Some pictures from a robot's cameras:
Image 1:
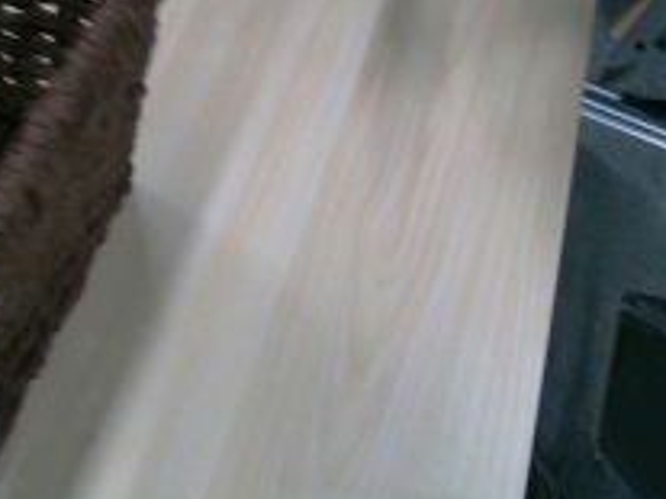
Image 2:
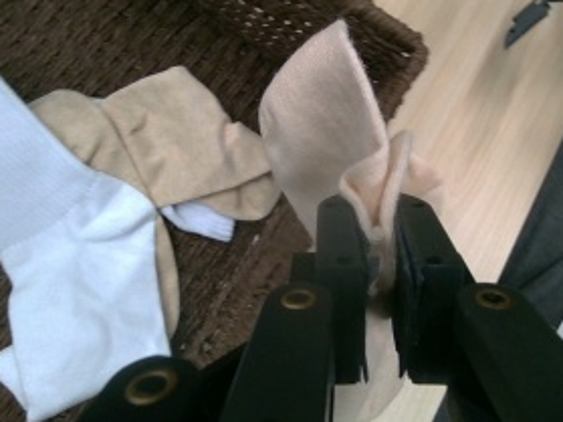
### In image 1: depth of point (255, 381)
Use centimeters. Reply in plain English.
Roughly 24.3 centimeters.

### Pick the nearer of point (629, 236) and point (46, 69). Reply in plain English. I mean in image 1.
Point (46, 69) is nearer.

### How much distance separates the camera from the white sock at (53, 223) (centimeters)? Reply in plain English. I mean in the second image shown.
26.9 centimeters from the camera.

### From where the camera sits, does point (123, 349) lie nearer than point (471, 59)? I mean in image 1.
Yes

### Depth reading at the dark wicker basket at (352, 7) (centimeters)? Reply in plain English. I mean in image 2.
21.6 centimeters or so.

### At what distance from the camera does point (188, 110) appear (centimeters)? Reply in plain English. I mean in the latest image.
The depth is 27.9 centimeters.

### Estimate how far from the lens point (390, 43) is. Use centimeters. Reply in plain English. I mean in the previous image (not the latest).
Its depth is about 33.9 centimeters.

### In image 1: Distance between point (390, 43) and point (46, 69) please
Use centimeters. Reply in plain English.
roughly 17.6 centimeters

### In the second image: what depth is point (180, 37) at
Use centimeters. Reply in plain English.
Point (180, 37) sits about 31.3 centimeters away.

